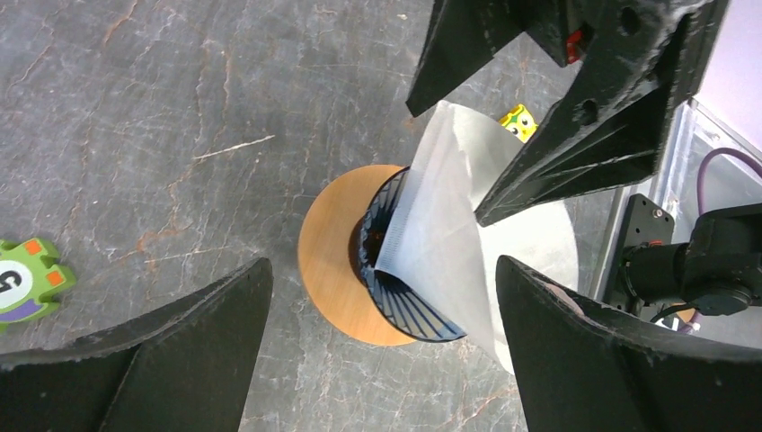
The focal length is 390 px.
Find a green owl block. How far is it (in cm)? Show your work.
Location: (32, 278)
Opposite edges: (38, 238), (38, 318)
Size in pixels = 318 - 238 = 80 px
True size ~ 5.2 cm
Distance from the camera = focal length * true size / size in pixels = 390 * 5.2 / 80 = 25.4 cm
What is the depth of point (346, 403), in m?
0.319
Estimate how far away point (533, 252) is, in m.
0.188
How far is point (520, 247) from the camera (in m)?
0.191
